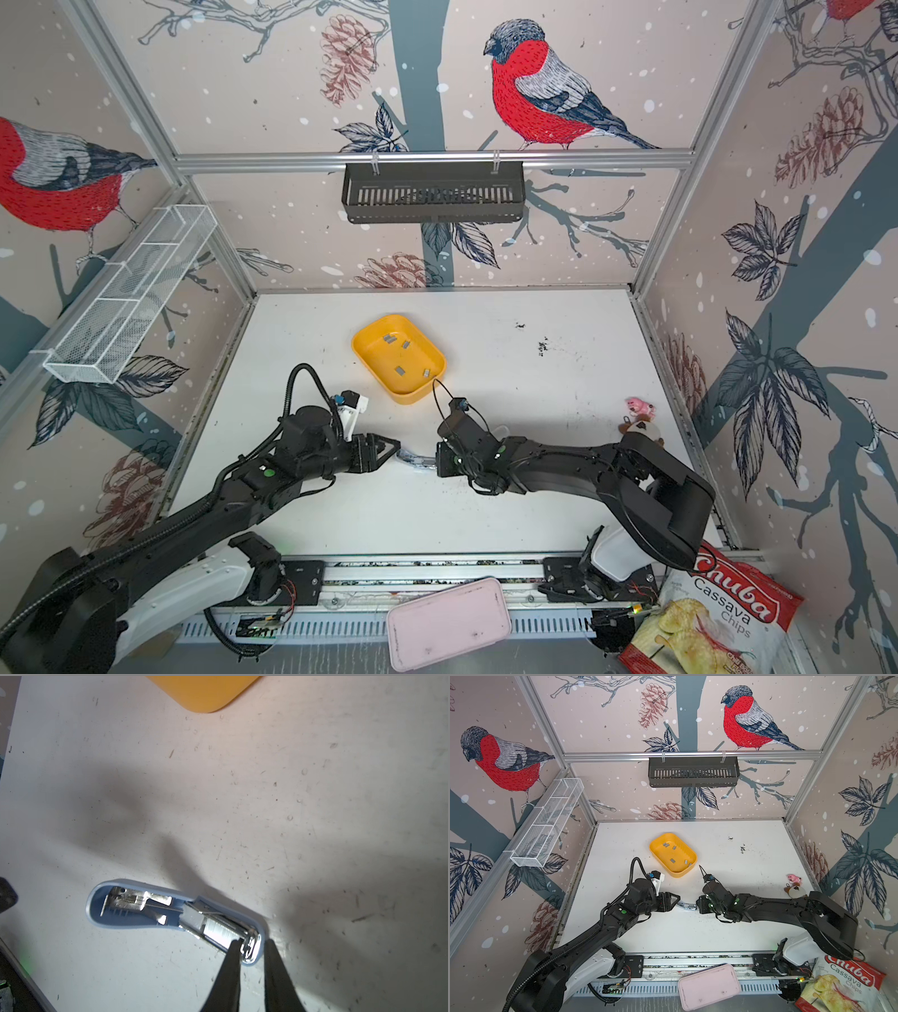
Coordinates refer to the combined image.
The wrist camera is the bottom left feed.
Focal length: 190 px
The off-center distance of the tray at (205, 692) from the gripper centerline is 2.9 cm to the left.
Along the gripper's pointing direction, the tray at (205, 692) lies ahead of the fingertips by 9.4 cm.
